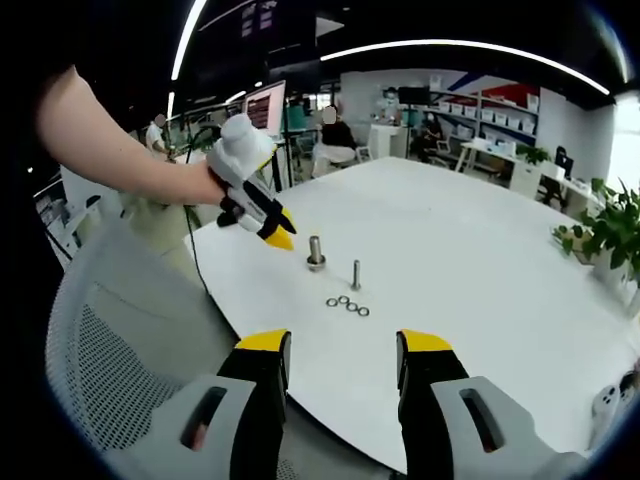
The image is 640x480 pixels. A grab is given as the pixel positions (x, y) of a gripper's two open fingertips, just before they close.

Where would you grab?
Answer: [[305, 254], [326, 249]]

